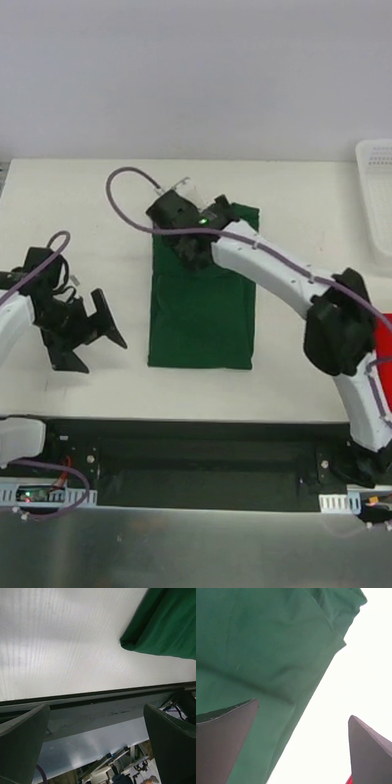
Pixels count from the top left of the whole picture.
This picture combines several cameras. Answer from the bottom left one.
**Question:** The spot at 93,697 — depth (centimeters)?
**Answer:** The depth is 31.6 cm.

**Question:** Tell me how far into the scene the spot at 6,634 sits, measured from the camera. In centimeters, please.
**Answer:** Close to 14.5 cm.

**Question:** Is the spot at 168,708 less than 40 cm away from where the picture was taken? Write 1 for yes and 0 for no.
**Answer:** 0

